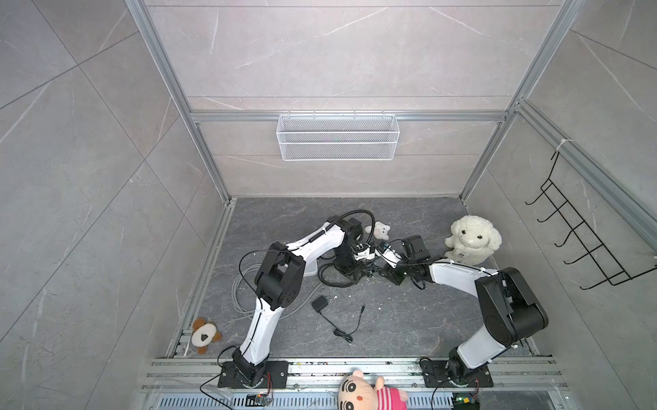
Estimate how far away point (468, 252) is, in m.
0.933
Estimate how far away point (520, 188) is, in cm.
92.6
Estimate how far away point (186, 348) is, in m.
0.805
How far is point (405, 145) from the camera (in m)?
1.058
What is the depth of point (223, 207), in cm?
126.0
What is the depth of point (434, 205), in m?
1.212
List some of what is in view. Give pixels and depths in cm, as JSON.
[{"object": "white wire mesh basket", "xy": [337, 140], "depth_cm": 96.3}, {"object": "black power adapter", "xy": [320, 302], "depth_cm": 87.5}, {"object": "brown white plush toy", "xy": [204, 333], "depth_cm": 79.9}, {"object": "pink striped cartoon doll", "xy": [356, 390], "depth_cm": 65.9}]
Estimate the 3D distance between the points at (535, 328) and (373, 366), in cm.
46.7
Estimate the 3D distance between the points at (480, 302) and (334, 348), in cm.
48.5
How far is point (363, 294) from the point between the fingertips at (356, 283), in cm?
6.8
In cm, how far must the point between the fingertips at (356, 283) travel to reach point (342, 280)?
8.3
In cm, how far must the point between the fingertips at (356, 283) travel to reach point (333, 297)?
10.3
